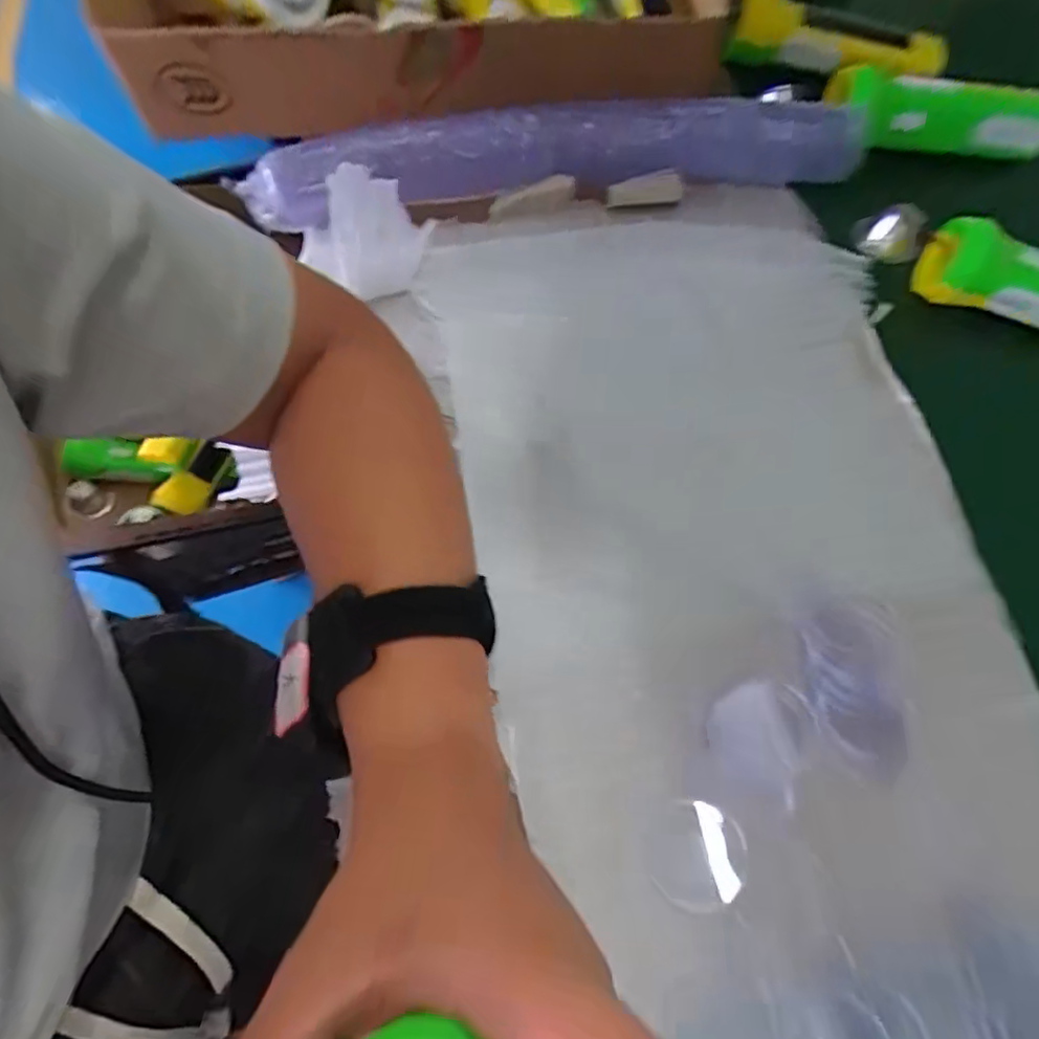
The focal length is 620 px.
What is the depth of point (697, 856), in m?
0.27
